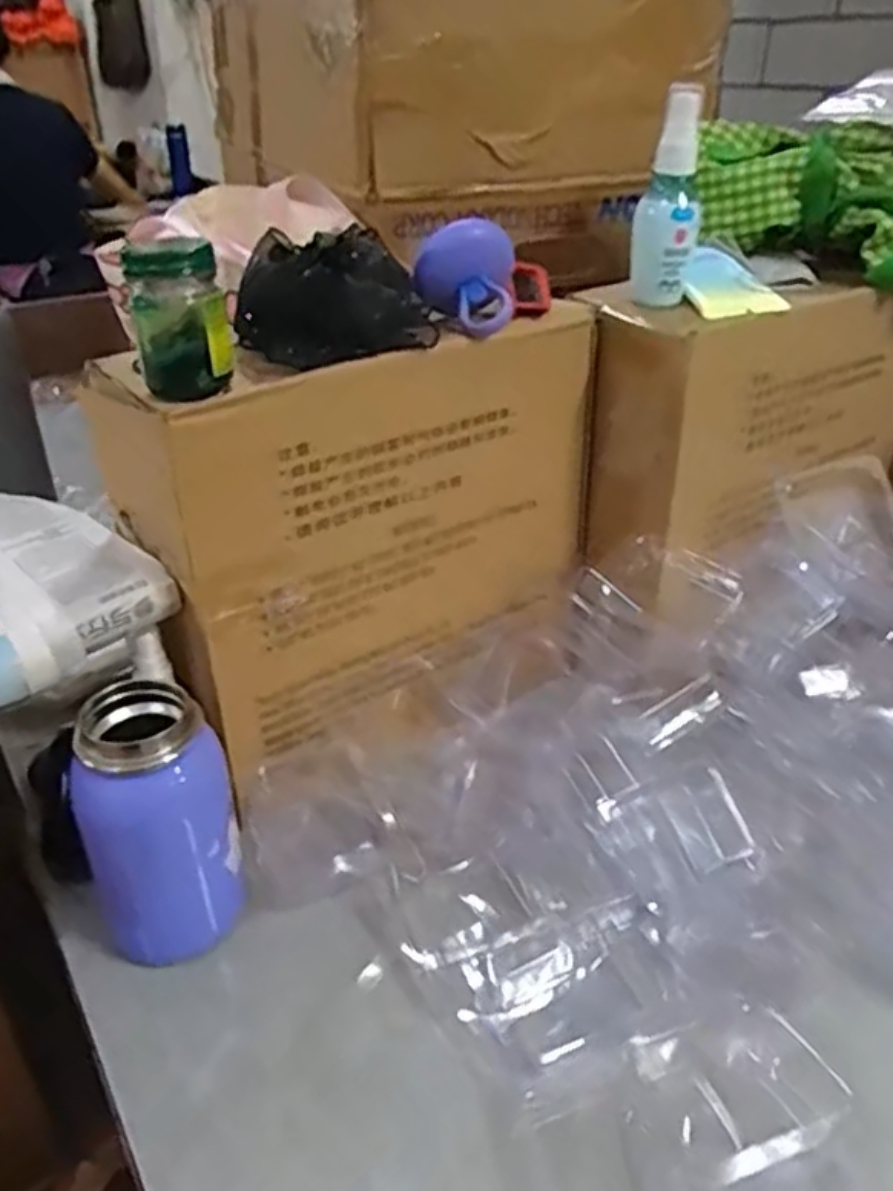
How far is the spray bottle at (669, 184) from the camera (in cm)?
53.0
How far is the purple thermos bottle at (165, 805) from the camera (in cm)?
46.4
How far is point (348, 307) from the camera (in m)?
0.45
